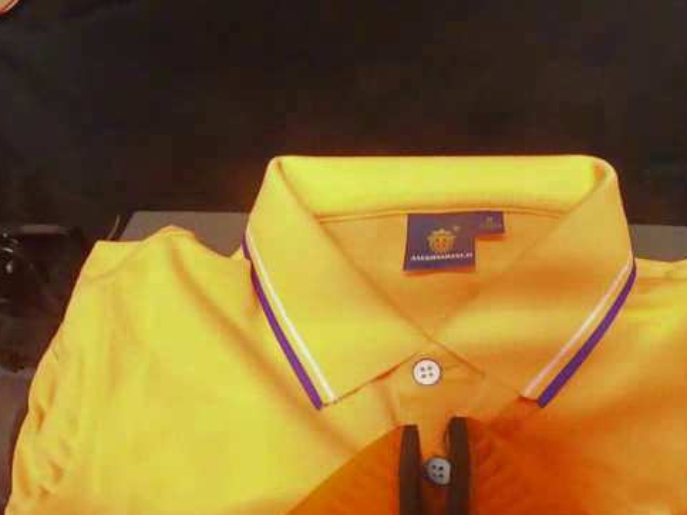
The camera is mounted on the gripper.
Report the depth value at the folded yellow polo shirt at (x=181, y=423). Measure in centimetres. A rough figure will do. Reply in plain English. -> Roughly 18 cm.
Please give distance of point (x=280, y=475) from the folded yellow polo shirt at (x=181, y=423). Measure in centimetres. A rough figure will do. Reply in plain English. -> Somewhere around 5 cm.
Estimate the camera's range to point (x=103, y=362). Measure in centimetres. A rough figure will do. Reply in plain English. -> It's roughly 21 cm from the lens.
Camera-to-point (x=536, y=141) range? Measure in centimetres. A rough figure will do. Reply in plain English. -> Roughly 61 cm from the viewpoint.
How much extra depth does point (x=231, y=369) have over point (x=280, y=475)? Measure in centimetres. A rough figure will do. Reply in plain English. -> Roughly 3 cm farther from the camera.
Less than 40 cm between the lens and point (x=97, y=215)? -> No.
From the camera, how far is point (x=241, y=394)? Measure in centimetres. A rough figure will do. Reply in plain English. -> Roughly 18 cm.
